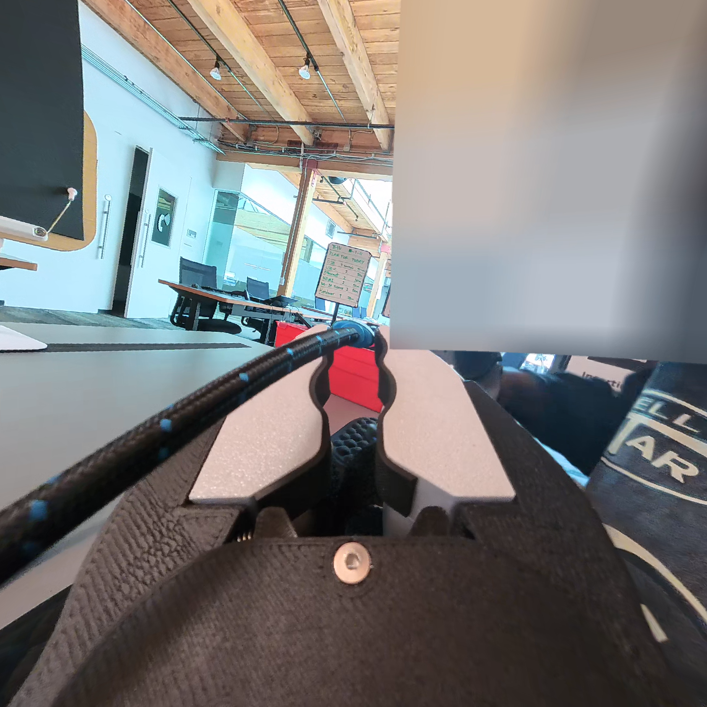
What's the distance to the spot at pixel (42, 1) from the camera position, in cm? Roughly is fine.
about 44 cm

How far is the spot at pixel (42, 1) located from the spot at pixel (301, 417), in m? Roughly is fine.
about 0.76 m

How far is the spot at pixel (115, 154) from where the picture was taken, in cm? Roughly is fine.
about 406 cm

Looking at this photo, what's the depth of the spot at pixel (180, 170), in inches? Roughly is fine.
about 191 in

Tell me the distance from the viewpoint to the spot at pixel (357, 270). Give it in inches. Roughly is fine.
about 68 in

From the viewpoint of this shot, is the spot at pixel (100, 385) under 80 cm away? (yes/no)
yes

